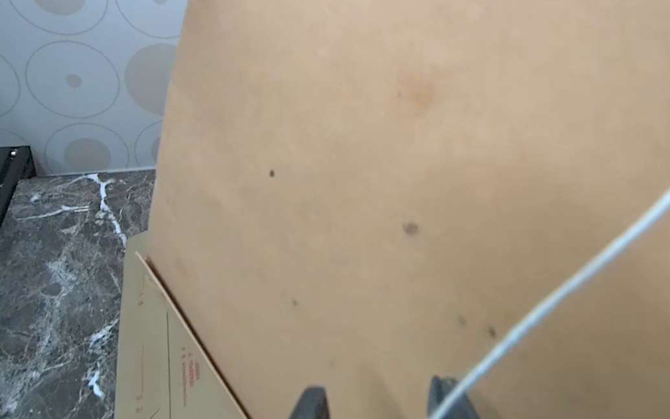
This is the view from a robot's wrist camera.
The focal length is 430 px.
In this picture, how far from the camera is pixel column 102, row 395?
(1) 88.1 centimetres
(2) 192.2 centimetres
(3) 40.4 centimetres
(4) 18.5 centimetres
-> 3
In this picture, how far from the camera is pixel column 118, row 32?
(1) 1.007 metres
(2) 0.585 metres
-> 2
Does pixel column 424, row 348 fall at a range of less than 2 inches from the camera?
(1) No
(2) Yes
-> 1
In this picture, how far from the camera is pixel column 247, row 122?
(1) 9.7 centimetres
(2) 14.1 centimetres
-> 2
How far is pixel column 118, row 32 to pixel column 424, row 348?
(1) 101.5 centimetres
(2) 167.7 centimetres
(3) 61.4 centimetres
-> 3
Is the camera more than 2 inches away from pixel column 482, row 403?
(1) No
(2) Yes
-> 2
